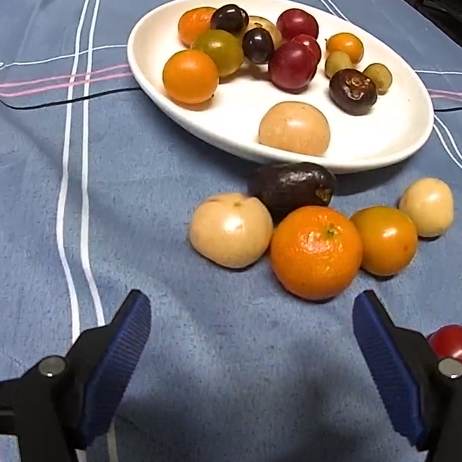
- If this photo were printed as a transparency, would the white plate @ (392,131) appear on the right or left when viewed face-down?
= left
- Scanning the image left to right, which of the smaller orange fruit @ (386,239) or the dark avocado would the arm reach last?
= the smaller orange fruit
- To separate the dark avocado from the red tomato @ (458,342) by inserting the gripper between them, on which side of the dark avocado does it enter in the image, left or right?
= right
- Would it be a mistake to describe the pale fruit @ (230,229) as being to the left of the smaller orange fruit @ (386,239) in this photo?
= no
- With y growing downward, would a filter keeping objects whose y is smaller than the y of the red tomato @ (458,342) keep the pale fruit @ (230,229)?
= yes
